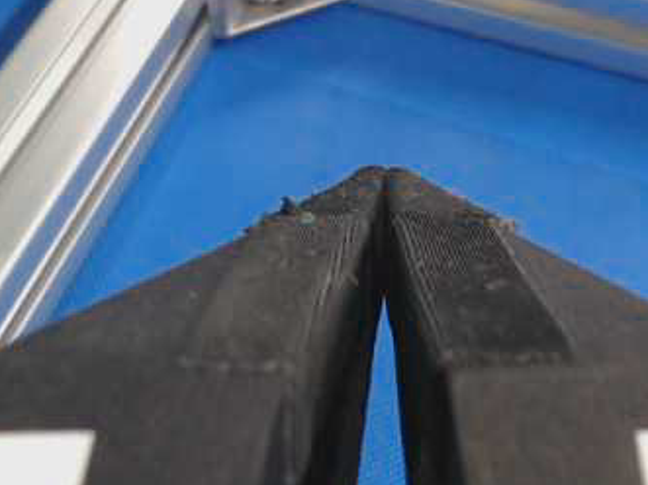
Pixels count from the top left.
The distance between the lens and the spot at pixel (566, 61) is 12.6 inches.
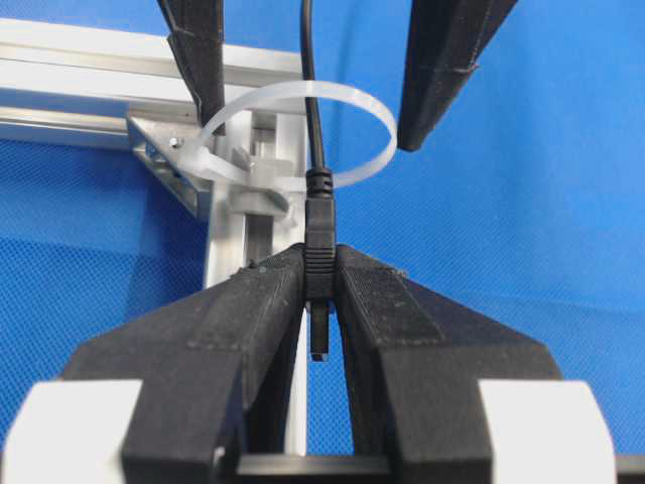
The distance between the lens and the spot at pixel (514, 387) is 2.7 inches.
